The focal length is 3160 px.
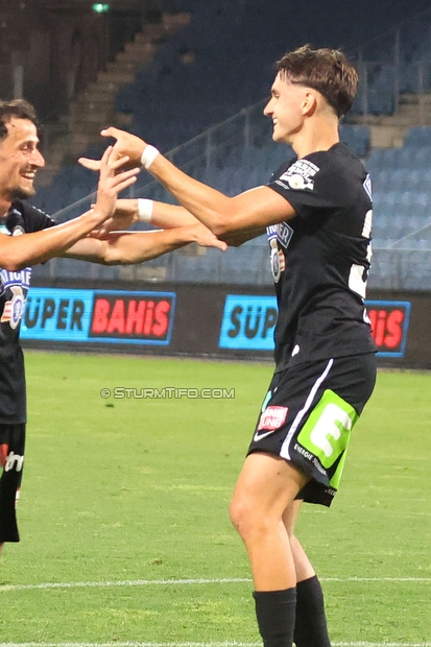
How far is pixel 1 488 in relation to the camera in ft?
35.2

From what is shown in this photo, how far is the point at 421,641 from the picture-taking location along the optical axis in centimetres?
1407

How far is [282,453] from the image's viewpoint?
10466 millimetres

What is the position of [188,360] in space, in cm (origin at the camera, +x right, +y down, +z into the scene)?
(-45, 62, 5269)

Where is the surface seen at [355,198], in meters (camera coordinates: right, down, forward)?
(0.47, -0.42, 10.64)

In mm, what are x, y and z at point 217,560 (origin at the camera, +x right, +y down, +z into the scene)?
(12, 1376, 18289)

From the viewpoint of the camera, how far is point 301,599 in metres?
10.9

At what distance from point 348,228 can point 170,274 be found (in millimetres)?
45757

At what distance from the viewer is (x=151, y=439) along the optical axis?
31414mm

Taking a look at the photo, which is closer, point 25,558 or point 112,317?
point 25,558

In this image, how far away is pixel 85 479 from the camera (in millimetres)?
25138

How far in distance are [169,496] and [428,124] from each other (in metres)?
47.0

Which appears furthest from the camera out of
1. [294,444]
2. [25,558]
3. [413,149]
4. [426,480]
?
[413,149]

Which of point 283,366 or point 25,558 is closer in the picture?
point 283,366

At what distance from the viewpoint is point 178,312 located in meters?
53.9

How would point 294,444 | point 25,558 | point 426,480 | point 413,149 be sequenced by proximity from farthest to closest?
point 413,149 → point 426,480 → point 25,558 → point 294,444

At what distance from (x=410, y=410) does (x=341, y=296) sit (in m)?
27.0

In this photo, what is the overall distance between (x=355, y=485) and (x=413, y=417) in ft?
36.2

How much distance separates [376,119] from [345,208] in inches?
2357

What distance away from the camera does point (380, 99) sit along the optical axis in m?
70.0

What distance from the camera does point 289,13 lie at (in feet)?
261

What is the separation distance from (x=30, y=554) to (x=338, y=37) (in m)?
57.8

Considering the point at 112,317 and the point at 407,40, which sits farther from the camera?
the point at 407,40
